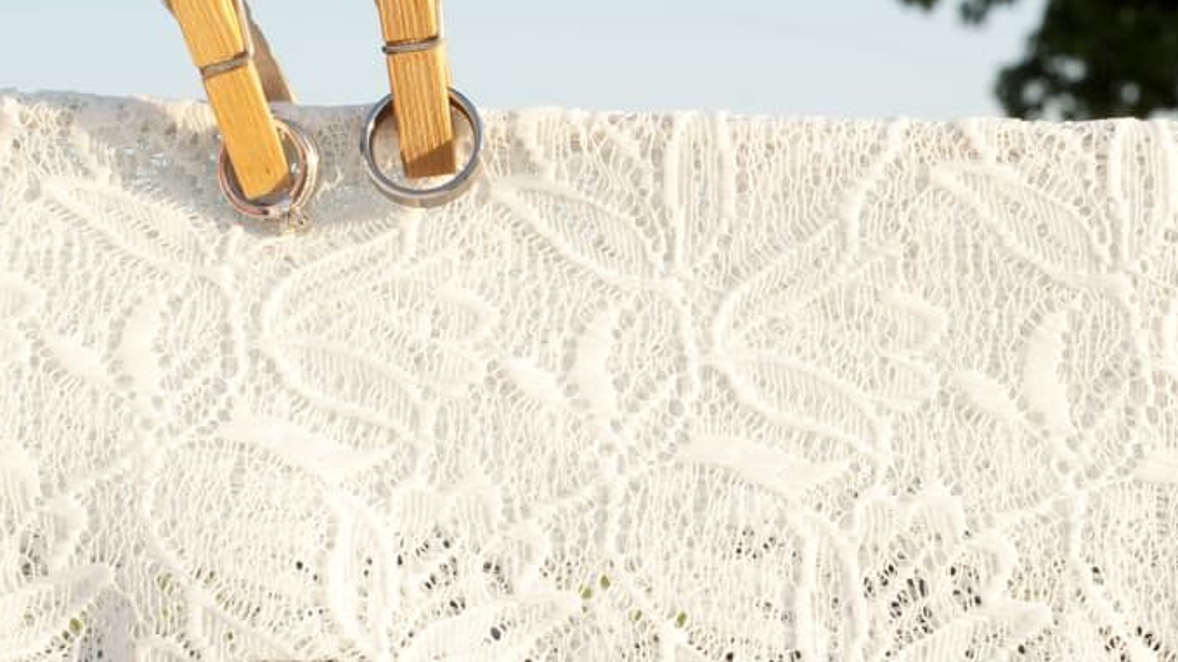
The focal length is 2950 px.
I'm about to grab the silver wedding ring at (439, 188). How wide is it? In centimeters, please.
Probably around 2.1 cm.

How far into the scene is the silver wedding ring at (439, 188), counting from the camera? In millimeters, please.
I'd estimate 515 mm.

